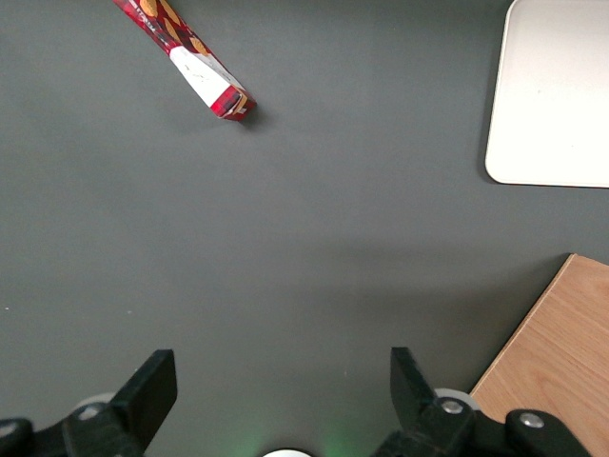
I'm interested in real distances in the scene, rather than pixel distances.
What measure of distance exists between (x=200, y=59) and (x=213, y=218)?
0.24 m

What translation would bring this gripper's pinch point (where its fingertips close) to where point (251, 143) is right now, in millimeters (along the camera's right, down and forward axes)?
(-73, -190, 401)

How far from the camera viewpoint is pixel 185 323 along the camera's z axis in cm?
63.8

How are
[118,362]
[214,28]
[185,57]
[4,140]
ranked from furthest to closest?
1. [118,362]
2. [4,140]
3. [214,28]
4. [185,57]

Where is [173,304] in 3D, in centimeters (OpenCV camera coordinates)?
(-22.8, 12.1, 63.0)

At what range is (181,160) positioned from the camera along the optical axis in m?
0.57

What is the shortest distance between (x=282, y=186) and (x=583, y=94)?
1.523ft

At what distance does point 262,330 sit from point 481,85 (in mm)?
521

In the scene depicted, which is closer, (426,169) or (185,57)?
(185,57)

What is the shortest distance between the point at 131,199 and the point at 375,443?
24.31 inches

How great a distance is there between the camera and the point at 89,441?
3.62 inches

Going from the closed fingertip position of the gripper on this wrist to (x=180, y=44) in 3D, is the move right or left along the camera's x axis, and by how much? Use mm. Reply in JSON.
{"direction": "left", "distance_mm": 143}

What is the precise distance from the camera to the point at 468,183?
0.57 meters

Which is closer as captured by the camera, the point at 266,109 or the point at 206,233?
the point at 266,109

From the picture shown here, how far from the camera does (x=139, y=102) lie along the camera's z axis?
1.811 ft

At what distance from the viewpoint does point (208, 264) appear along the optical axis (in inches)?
24.07

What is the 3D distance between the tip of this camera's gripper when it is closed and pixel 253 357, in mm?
523

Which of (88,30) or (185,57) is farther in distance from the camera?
(88,30)

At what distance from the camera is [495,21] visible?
519 millimetres

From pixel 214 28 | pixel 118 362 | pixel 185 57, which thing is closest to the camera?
pixel 185 57

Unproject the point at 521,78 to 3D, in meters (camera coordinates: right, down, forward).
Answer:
(0.311, -0.225, 0.532)

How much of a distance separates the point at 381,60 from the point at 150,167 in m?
0.38

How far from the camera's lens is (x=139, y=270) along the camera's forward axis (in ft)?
2.02

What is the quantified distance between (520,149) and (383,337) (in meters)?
0.37

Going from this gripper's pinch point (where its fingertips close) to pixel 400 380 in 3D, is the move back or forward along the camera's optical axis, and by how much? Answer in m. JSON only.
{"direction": "back", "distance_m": 0.032}

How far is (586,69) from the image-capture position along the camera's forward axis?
0.53 meters

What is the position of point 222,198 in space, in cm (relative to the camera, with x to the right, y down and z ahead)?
(-13.5, -5.5, 58.5)
